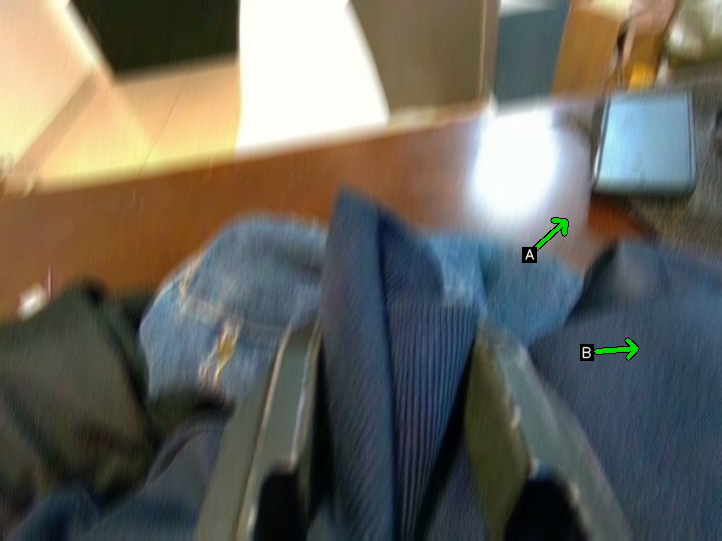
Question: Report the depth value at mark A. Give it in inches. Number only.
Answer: 15.4

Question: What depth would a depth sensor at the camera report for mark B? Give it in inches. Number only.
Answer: 4.3

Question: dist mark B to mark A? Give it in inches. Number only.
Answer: 12.2

